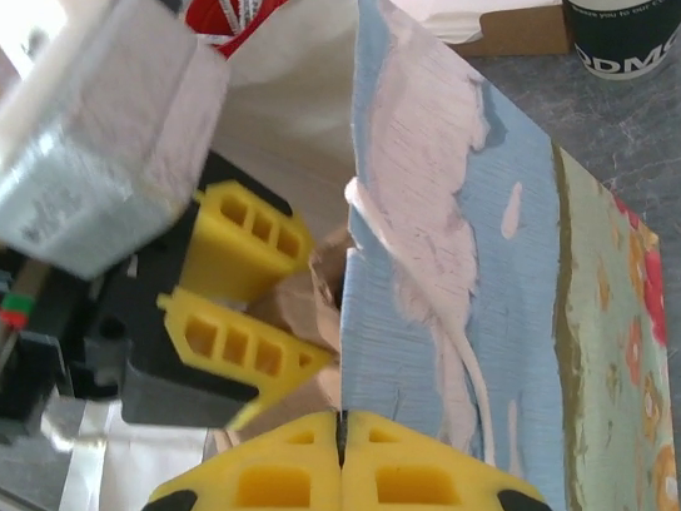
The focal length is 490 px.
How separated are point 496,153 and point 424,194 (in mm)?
44

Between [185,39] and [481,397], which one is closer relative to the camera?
[185,39]

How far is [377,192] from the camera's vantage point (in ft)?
0.375

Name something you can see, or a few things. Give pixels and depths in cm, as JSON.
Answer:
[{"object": "bag", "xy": [466, 203], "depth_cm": 14.1}]

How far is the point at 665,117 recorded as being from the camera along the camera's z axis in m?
0.343

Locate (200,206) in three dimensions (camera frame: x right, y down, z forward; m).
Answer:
(-0.044, -0.015, 0.153)

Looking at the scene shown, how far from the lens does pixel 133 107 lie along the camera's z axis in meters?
0.081

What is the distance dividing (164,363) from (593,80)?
383mm

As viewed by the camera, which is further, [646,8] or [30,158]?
[646,8]

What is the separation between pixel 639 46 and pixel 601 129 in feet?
0.200

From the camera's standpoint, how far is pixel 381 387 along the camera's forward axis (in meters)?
0.104

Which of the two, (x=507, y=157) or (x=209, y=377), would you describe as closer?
(x=209, y=377)

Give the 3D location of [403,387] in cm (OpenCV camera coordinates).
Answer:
(1.4, 2.9, 10.9)

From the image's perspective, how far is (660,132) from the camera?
34.2 centimetres

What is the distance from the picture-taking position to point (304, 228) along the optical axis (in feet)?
0.601

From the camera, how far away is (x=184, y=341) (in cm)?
13.1

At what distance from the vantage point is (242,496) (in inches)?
2.70

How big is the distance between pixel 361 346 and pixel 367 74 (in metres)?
0.067
